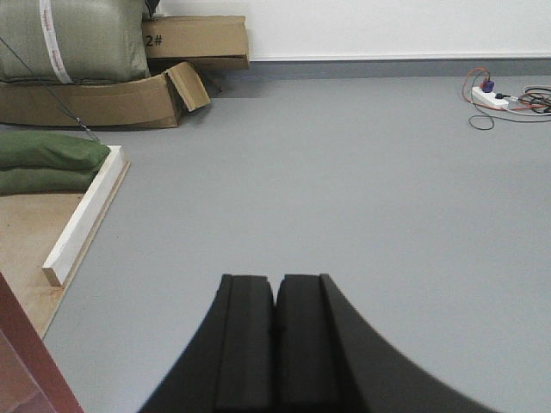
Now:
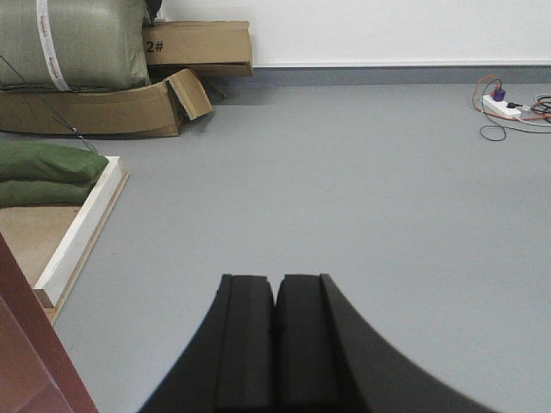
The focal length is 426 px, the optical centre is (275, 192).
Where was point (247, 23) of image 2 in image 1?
[243, 18]
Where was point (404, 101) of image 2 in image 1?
[396, 93]
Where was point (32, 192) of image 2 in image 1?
[37, 179]
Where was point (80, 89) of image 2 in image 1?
[82, 81]
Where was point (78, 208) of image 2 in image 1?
[82, 195]
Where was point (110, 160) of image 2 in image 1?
[112, 149]
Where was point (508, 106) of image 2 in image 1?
[496, 97]
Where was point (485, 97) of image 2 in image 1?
[474, 89]
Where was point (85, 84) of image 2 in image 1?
[87, 77]
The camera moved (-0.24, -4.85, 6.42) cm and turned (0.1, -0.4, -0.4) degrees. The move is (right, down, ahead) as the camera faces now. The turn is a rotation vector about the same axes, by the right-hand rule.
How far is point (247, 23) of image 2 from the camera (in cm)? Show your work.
In image 1: (243, 18)
Lens distortion: small
With the camera's turn undone = (243, 18) rotated by (-0.1, 0.4, 0.4) degrees = (247, 19)
Disparity in y = 19 - 23 = -4 px, too small to triangulate
Depth by eye: about 212.8 cm
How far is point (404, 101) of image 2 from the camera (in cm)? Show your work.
In image 1: (396, 93)
Lens distortion: small
With the camera's turn undone = (396, 93) rotated by (-0.1, 0.4, 0.4) degrees = (400, 94)
Disparity in y = 94 - 101 = -7 px, too small to triangulate
Depth by eye: about 224.6 cm
